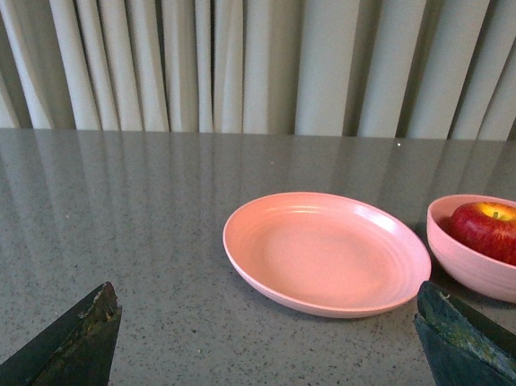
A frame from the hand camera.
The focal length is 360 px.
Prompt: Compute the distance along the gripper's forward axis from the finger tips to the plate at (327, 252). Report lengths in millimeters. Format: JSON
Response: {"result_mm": 223}

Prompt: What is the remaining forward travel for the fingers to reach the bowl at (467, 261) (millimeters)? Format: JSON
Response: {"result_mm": 154}

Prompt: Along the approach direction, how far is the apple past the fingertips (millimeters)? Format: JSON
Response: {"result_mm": 186}

